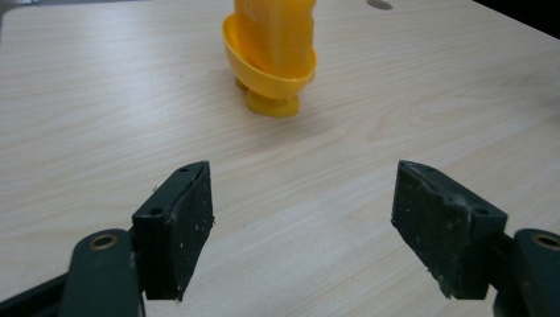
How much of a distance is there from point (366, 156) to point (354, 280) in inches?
4.46

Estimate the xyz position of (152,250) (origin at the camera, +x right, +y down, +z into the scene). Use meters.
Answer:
(-0.030, 0.021, 0.066)

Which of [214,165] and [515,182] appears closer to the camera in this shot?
[214,165]

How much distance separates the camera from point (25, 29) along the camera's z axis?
31.1 centimetres

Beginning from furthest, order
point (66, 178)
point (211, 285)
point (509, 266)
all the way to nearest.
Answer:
point (66, 178)
point (211, 285)
point (509, 266)

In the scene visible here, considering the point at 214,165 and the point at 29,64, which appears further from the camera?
the point at 29,64

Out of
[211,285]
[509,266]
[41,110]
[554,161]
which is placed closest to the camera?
[509,266]

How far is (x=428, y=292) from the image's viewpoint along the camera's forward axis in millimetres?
181

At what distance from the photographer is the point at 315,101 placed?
299 mm

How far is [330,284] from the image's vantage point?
0.574 feet

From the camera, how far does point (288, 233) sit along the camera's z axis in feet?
0.636

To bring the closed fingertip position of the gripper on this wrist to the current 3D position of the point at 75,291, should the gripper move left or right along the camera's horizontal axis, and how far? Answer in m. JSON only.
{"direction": "left", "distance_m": 0.046}

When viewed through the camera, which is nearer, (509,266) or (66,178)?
(509,266)

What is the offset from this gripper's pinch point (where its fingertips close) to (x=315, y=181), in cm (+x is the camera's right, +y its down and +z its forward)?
(1.8, 1.1, 11.4)

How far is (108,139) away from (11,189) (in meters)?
0.066

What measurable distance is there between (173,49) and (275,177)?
0.209 meters

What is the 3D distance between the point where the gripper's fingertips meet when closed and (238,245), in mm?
92

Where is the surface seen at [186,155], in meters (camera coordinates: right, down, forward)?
(-0.073, -0.003, 0.225)

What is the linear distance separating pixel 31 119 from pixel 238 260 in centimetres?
20.3

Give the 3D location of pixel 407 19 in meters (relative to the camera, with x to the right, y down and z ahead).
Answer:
(0.226, -0.248, 0.506)

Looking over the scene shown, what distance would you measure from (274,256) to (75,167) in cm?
15.4

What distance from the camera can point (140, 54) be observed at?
309 mm

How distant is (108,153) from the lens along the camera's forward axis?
214 millimetres

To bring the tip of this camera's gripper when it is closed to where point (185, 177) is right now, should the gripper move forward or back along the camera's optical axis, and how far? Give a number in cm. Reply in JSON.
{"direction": "back", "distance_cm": 2.9}

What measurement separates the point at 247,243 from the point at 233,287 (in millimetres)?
28

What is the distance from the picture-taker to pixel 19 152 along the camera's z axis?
0.670ft

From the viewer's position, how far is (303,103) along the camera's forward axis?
292 millimetres
